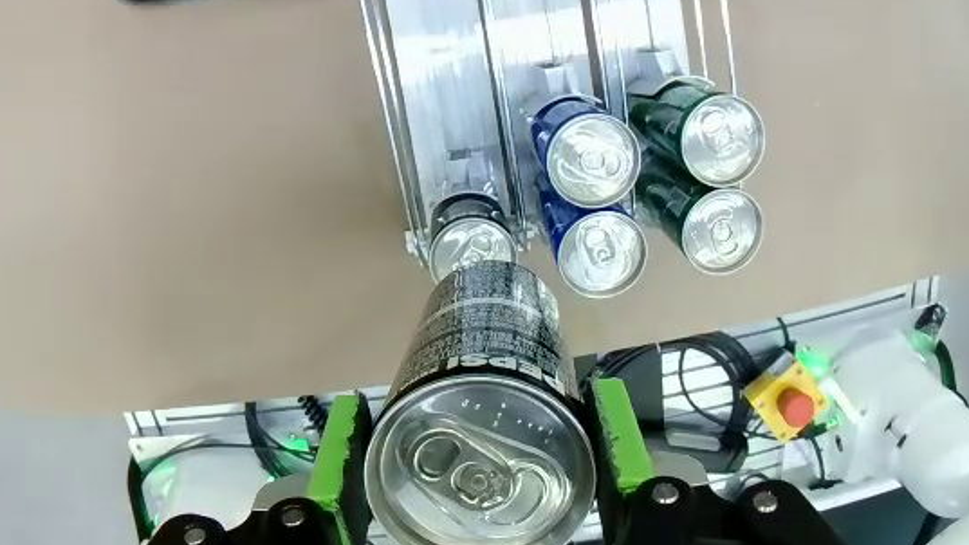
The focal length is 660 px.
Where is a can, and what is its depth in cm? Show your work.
Position in the image: (587, 150)
Edges: (546, 175), (627, 126)
Span in pixels = sqrt((627 - 546)^2 + (175 - 126)^2) = 95 px
Physical span: about 5.2 cm
Depth = focal length * physical span / span in pixels = 660 * 5.2 / 95 = 36.1 cm
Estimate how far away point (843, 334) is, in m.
0.68
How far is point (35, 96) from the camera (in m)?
0.48
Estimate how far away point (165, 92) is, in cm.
47.7
